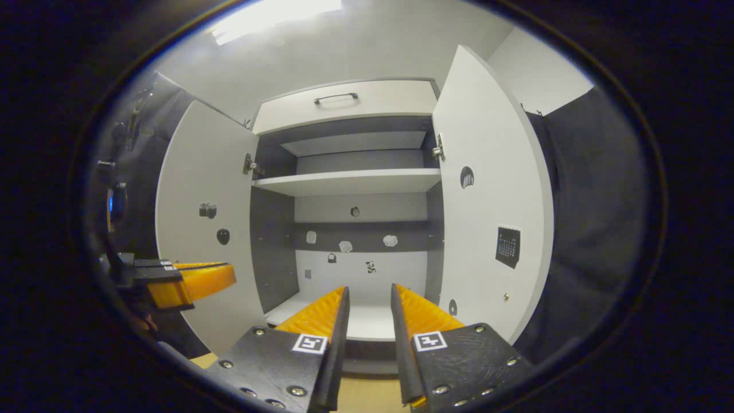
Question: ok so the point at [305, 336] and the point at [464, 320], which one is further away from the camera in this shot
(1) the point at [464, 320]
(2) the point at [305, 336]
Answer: 1

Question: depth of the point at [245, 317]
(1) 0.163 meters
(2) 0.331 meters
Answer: 2

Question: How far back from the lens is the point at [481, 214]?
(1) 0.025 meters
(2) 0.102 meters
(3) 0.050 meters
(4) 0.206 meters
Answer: 4

